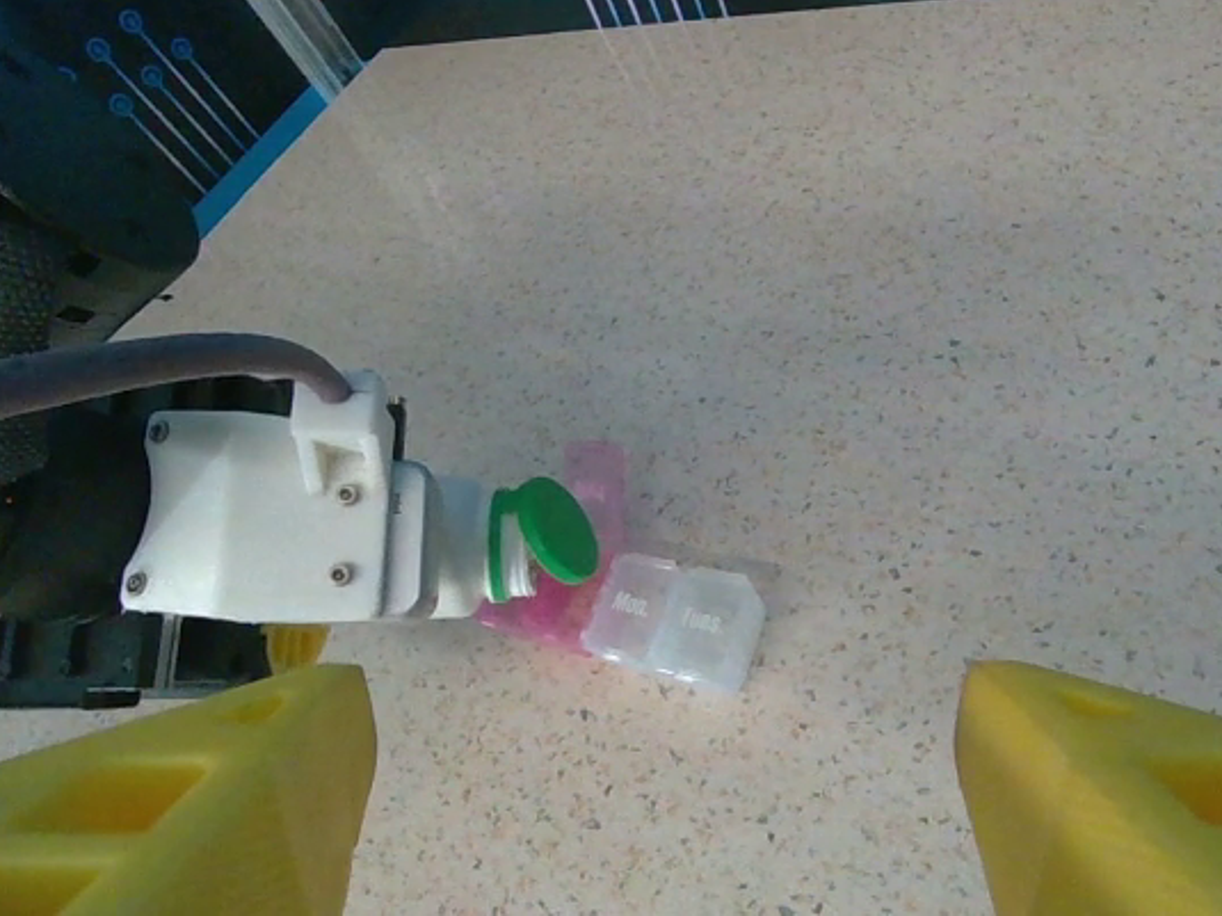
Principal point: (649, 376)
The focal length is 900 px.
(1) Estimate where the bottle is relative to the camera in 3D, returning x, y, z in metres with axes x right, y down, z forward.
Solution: [-0.059, 0.051, 0.261]
